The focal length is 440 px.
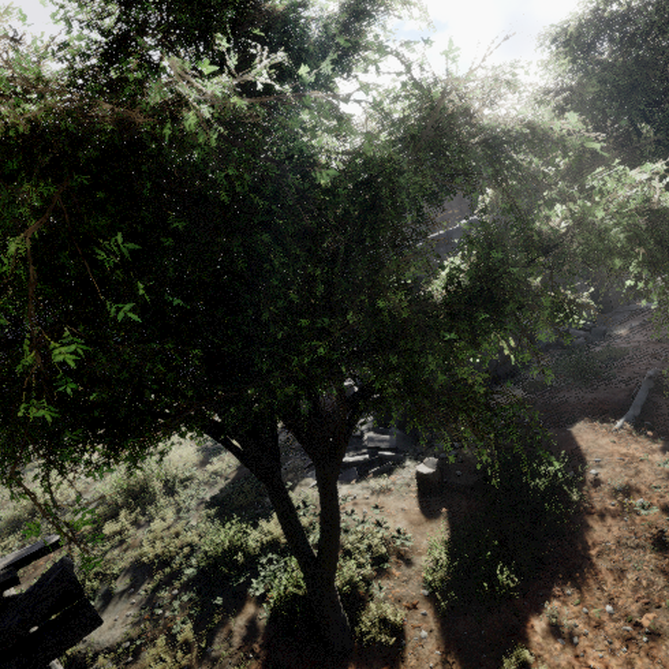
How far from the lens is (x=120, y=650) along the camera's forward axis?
740 centimetres

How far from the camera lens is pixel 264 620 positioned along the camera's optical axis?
7.12 metres

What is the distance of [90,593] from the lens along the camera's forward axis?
881 cm

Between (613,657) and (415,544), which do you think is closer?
(613,657)

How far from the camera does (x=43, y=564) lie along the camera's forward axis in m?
10.4

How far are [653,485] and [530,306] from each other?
5.75 metres

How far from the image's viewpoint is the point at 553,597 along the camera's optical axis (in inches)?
249

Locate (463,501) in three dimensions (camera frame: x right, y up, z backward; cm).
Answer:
(258, -330, -854)

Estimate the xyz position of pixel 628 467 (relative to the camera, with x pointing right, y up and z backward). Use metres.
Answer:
(5.45, -2.46, -7.84)

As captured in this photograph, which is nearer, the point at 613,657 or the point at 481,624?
the point at 613,657

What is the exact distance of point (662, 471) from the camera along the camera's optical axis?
7533 mm

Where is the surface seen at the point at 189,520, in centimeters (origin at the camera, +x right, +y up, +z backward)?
(-322, -418, -997)

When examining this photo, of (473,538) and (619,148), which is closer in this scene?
(473,538)

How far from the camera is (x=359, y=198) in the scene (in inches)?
139

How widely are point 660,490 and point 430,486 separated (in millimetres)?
3933

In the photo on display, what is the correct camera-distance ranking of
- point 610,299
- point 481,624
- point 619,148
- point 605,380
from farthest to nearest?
point 610,299 → point 605,380 → point 619,148 → point 481,624

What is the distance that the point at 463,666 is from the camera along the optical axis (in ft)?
18.9

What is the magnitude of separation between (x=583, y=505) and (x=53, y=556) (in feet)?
37.2

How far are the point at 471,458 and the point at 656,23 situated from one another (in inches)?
333

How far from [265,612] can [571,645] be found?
4.60 metres

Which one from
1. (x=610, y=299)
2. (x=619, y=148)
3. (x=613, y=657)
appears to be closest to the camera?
(x=613, y=657)

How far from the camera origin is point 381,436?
1107 cm

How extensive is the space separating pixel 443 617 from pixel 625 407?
21.2ft
